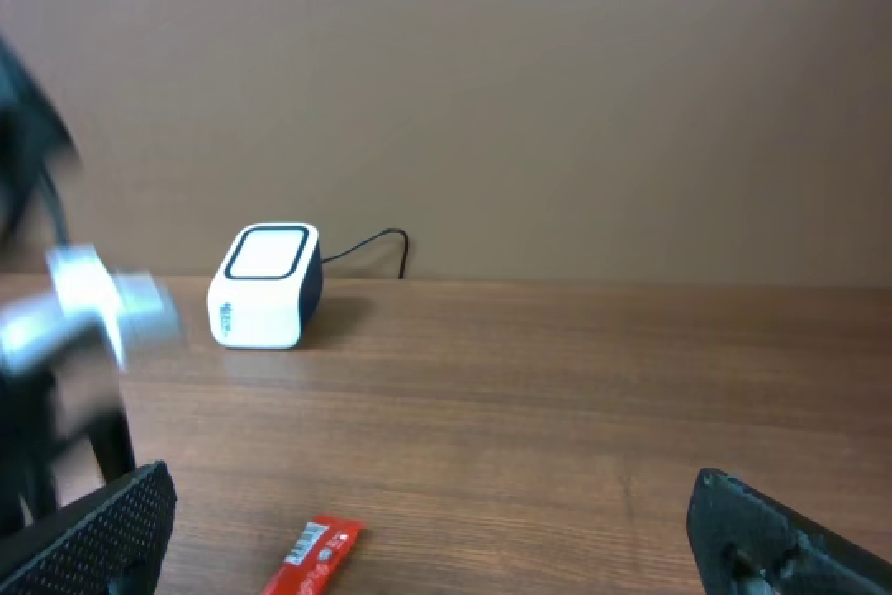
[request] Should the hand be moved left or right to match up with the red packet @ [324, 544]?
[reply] left
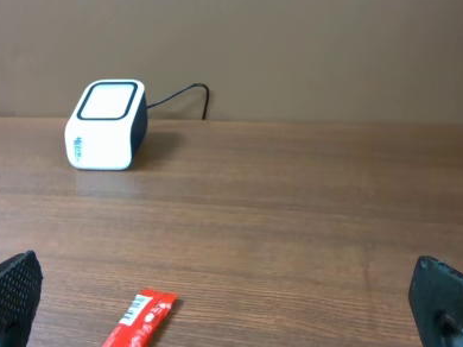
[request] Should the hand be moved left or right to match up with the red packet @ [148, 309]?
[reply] left
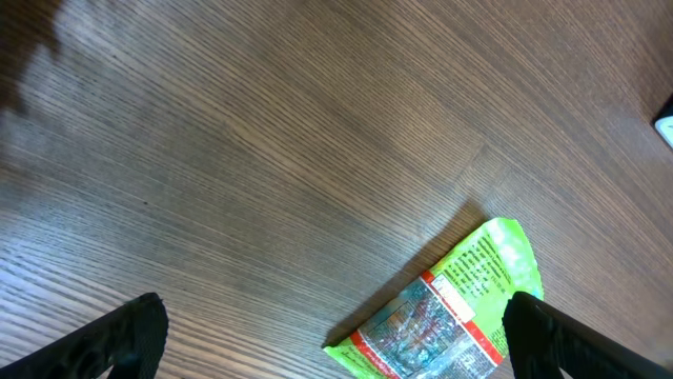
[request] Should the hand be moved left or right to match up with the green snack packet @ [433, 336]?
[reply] right
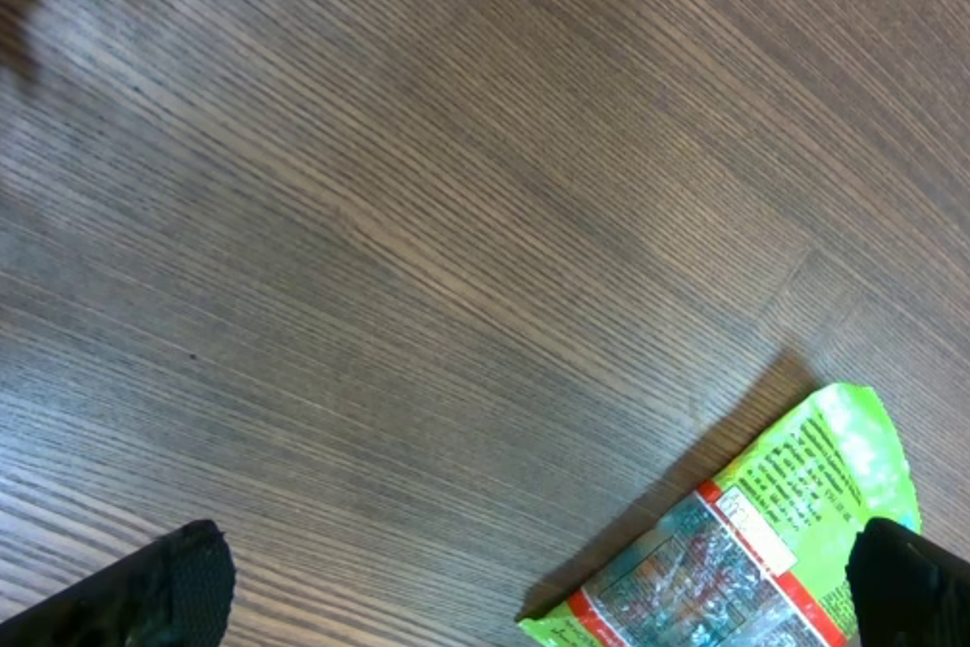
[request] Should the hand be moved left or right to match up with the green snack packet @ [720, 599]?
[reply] right
